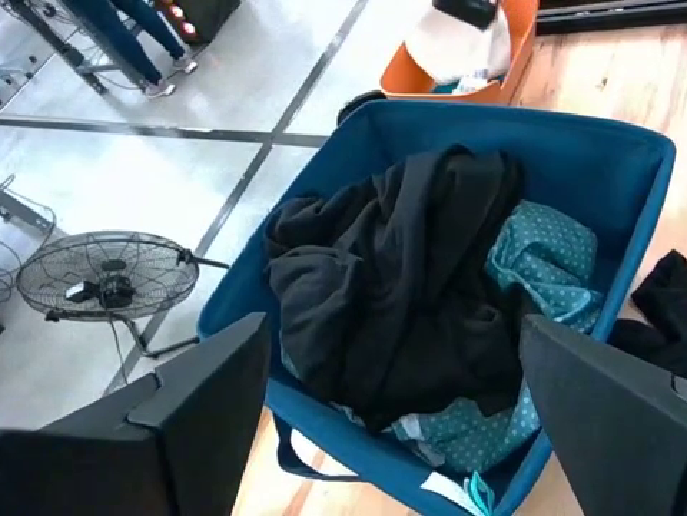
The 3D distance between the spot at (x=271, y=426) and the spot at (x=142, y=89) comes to 3.2 m.
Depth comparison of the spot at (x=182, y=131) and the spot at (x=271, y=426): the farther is the spot at (x=182, y=131).
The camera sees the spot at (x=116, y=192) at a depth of 2.6 m.
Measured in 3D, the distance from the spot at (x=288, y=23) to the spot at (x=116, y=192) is 1.5 m.
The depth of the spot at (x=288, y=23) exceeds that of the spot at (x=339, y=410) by 2.5 m.
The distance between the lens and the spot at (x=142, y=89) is 3.1 m.
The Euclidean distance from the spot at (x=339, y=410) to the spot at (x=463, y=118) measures 0.3 m.
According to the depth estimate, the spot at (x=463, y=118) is 0.4 m from the camera.
